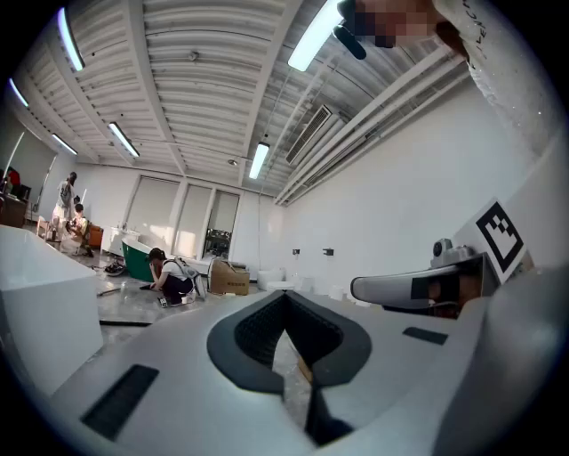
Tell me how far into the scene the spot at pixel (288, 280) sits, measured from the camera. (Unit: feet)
10.5 feet

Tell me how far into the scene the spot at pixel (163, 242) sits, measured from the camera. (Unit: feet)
9.7 feet

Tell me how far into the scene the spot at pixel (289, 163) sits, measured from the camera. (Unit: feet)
8.0 feet

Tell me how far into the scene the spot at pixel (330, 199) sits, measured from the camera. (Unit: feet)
7.7 feet

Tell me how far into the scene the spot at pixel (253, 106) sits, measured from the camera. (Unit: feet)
4.6 feet

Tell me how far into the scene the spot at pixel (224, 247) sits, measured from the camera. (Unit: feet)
12.1 feet

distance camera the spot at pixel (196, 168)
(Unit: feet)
10.7 feet

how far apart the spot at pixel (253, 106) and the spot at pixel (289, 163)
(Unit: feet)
4.0 feet

